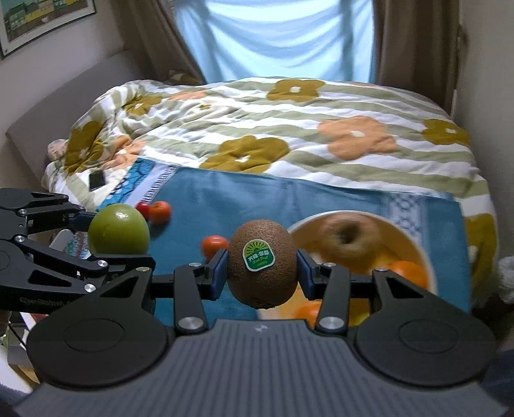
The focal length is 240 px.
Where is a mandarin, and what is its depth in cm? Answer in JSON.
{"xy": [159, 211], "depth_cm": 36.2}
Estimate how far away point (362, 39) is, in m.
1.136
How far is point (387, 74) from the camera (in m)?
1.100
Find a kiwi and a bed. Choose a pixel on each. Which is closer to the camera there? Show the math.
Kiwi: at (262, 261), depth ≈ 12.4 cm
Bed: at (321, 128), depth ≈ 83.6 cm
Depths: 12.4 < 83.6
Closer to the camera: kiwi
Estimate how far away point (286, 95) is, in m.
1.074
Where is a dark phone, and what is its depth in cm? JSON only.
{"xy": [96, 181], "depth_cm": 85.0}
